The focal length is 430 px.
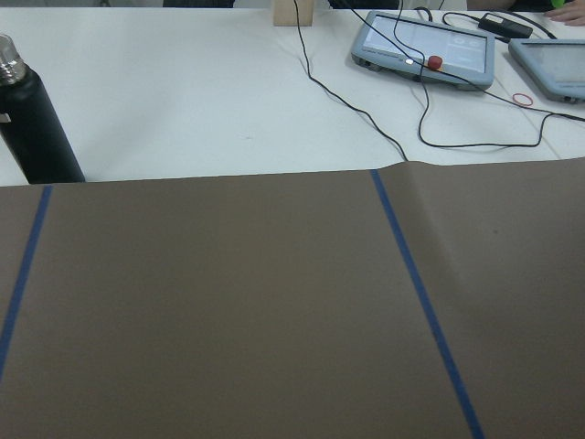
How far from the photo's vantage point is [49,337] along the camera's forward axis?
39.5 cm

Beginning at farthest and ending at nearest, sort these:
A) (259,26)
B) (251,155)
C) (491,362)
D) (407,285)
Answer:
(259,26) → (251,155) → (407,285) → (491,362)

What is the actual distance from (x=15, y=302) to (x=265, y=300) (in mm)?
246

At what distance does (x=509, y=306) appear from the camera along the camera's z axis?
41.7 cm

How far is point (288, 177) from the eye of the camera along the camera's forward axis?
0.527 metres

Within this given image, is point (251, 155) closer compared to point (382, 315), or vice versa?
point (382, 315)

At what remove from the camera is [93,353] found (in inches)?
15.20

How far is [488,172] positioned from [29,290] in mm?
538

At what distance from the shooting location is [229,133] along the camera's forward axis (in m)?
0.738

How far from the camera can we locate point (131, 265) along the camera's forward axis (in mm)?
446

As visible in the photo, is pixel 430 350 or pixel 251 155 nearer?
pixel 430 350

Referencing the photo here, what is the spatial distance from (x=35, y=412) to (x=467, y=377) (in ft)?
1.214

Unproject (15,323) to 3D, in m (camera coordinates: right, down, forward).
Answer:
(-0.265, 0.097, 0.403)

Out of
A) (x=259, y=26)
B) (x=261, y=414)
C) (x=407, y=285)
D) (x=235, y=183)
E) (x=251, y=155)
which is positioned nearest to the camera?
(x=261, y=414)

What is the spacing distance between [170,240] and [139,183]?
0.100m

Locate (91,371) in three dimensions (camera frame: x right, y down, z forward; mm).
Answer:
(-178, 132, 375)

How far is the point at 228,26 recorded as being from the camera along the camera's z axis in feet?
3.204

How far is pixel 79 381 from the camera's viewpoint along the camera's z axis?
14.56 inches

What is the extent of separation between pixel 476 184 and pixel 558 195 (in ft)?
0.319

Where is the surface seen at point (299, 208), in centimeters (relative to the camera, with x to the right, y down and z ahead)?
(0.7, -1.6, 49.7)

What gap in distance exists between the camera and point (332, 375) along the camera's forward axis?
0.375 meters

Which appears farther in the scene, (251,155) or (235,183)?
(251,155)

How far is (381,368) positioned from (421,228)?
17.2cm
